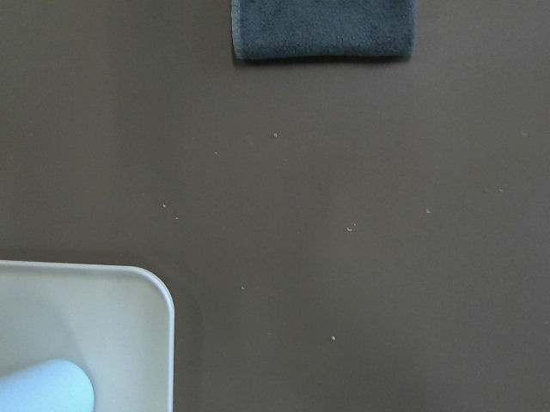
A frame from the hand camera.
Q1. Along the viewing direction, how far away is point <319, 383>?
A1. about 28.2 cm

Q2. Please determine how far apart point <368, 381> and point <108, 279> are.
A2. about 20.2 cm

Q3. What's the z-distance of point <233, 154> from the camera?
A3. about 28.6 cm

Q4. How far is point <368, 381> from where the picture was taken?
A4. about 27.8 cm

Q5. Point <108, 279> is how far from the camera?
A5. about 29.6 cm

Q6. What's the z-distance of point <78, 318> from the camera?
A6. about 30.0 cm

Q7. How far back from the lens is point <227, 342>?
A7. about 28.9 cm

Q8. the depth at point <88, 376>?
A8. about 30.1 cm

